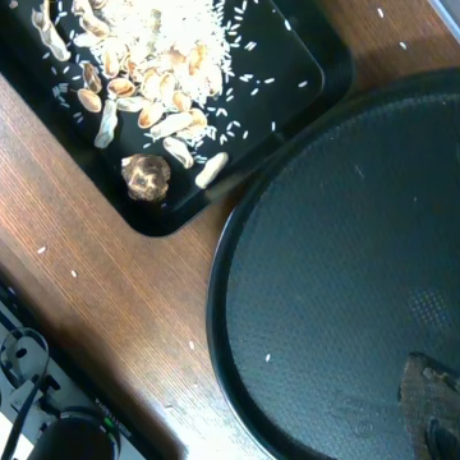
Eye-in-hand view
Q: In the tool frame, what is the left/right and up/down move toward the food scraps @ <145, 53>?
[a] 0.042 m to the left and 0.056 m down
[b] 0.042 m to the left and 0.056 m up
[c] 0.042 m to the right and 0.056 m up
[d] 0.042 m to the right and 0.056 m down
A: b
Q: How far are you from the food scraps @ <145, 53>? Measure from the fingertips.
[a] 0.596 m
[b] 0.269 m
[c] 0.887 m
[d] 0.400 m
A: b
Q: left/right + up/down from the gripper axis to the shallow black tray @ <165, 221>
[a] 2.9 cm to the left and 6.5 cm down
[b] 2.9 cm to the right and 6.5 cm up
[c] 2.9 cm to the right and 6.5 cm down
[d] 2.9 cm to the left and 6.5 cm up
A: a
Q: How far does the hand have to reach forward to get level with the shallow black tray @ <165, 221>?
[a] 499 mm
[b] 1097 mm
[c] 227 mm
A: c
